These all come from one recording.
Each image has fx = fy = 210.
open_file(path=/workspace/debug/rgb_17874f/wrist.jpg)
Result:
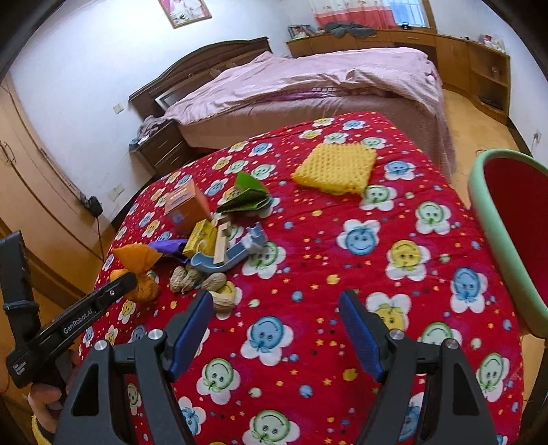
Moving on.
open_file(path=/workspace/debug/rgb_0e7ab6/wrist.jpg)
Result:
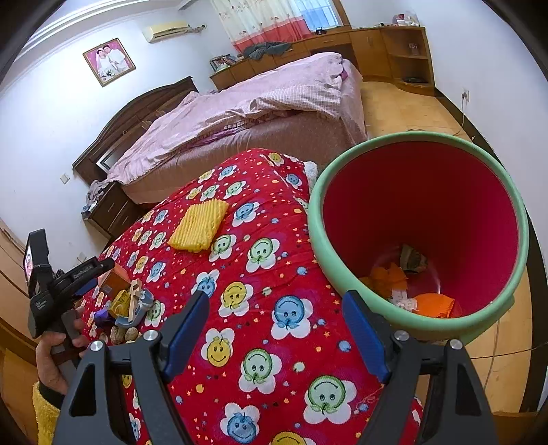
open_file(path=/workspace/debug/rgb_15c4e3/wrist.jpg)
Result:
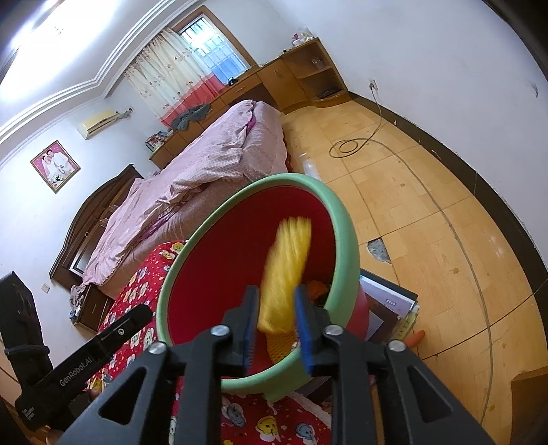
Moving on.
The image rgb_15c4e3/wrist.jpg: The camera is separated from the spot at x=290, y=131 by 207.1 cm.
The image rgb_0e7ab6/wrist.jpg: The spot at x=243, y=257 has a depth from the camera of 22.1 cm.
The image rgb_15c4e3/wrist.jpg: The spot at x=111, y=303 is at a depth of 150.8 cm.
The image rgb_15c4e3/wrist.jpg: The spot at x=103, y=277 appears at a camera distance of 132.6 cm.
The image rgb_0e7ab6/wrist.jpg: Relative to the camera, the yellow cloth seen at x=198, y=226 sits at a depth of 26.9 cm.
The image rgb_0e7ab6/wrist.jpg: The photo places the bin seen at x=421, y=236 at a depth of 32.0 cm.
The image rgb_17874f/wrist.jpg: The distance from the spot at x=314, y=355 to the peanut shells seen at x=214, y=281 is 10.7 cm.
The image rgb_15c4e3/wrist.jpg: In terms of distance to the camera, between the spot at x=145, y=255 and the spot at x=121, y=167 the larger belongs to the spot at x=121, y=167.
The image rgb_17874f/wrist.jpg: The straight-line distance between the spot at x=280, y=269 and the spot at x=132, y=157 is 215.7 cm.
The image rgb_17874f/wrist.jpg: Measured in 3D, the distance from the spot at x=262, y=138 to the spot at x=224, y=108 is 104.1 cm.
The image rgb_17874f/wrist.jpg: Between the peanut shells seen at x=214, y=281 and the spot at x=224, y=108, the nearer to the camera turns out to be the peanut shells seen at x=214, y=281.
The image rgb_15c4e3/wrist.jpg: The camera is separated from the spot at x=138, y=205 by 170.0 cm.
